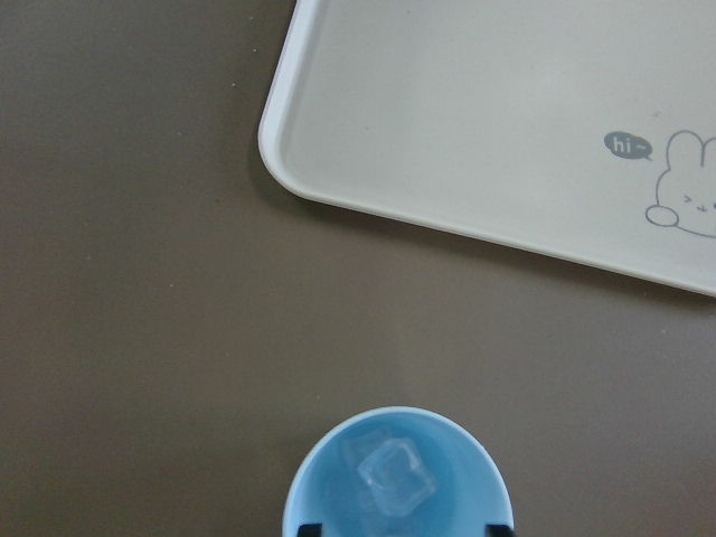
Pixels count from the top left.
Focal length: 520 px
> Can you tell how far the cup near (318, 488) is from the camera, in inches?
9 in
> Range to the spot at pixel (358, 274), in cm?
27 cm
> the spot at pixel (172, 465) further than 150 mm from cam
yes
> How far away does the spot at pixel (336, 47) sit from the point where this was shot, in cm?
30 cm
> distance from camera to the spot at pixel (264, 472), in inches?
10 in
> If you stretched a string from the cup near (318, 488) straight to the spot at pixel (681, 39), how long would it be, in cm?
33 cm
